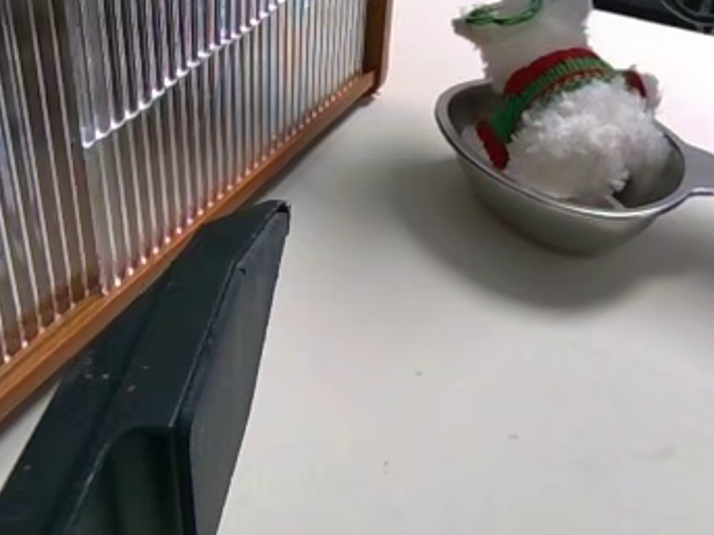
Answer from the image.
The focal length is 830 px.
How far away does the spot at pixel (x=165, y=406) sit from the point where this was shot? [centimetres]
around 7.1 centimeters
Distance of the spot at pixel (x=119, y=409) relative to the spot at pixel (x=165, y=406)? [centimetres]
around 0.4 centimeters
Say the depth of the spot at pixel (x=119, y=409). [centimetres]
around 7.1 centimeters
